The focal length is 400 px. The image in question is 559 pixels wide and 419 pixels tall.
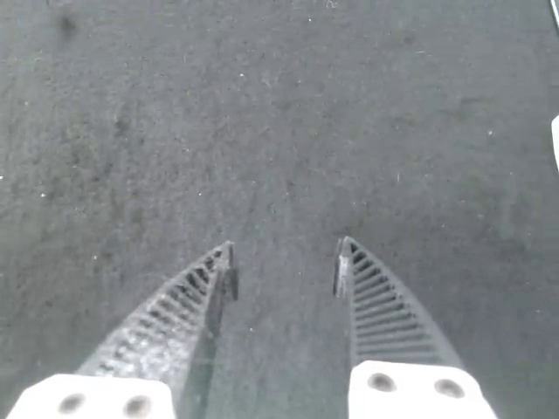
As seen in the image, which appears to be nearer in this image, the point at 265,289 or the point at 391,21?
the point at 265,289

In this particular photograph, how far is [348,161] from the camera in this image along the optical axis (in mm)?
185

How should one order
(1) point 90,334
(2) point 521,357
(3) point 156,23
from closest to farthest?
(2) point 521,357 < (1) point 90,334 < (3) point 156,23

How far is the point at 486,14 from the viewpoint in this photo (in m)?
0.195

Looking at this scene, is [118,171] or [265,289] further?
[118,171]

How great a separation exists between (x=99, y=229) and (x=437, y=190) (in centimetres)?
16.0

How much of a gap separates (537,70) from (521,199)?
0.064m

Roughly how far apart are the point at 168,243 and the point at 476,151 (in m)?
0.147

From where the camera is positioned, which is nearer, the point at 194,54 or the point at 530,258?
the point at 530,258

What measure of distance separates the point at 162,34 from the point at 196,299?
17.1cm

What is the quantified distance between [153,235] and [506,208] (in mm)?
158

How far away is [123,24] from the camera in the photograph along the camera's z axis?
0.741ft

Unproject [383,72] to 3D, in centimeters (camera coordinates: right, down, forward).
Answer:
(5.4, -6.4, 19.5)

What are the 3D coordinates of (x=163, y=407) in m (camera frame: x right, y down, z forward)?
(-0.020, 0.038, 0.074)

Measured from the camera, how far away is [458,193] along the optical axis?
0.174 m

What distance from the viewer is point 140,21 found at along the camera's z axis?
225mm

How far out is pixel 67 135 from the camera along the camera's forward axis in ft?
0.693

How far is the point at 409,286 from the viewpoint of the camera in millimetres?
167

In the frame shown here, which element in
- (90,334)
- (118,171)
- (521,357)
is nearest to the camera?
(521,357)

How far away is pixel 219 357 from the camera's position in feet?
0.557

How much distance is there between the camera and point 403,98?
0.623 ft

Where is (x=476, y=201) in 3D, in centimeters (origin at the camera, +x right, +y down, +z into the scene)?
(8.7, -0.1, 17.2)

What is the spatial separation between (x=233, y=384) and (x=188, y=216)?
0.077 metres
